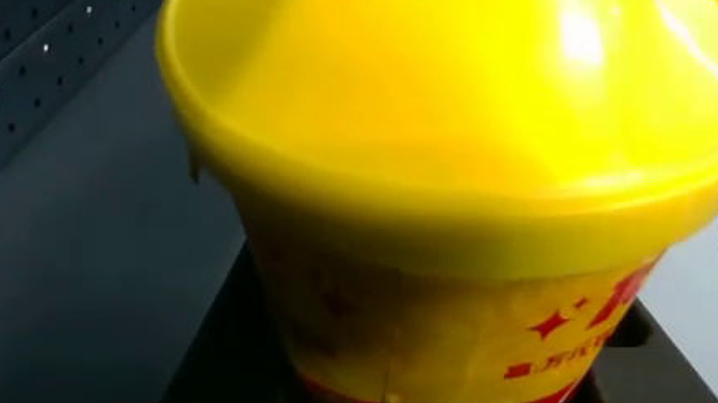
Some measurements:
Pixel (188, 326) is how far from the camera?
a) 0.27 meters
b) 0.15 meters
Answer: a
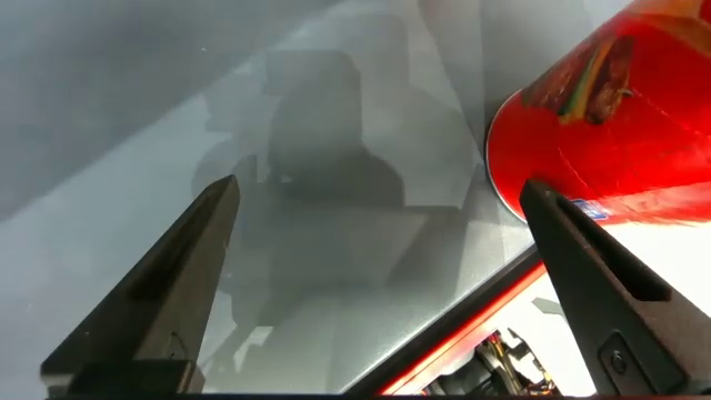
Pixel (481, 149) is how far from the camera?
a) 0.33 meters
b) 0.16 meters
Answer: b
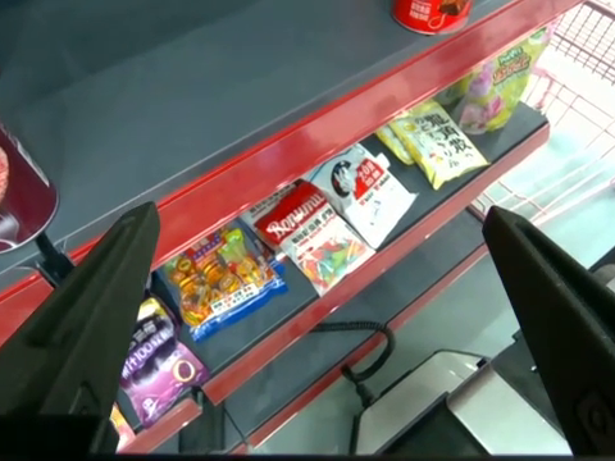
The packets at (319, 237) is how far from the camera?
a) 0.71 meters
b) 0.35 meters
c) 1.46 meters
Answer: a
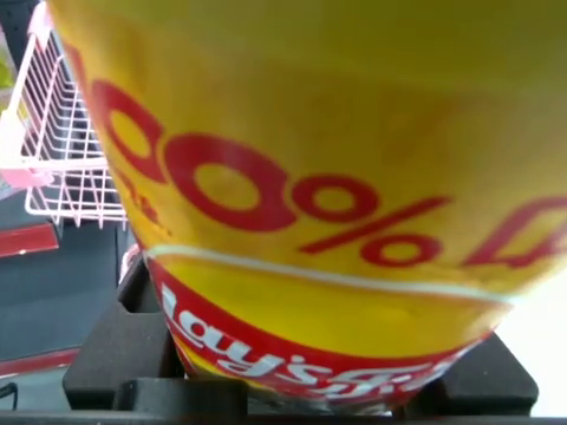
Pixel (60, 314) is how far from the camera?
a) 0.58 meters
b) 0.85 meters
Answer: b
